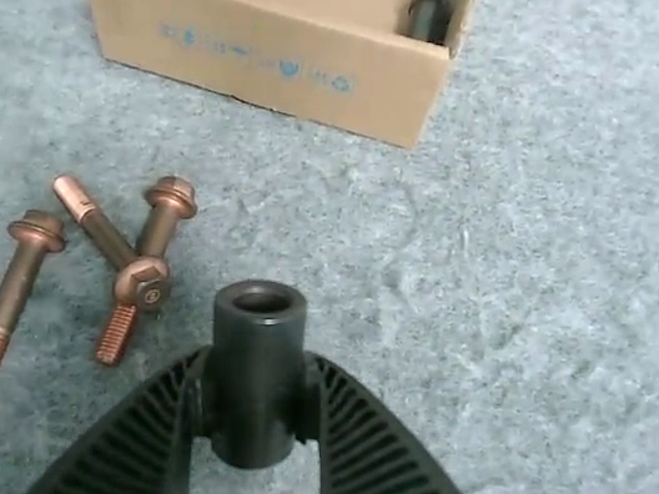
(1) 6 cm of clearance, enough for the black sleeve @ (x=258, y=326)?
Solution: yes
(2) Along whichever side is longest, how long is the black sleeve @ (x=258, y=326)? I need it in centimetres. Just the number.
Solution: 4.1
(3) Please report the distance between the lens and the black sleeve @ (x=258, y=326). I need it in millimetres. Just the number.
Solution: 111
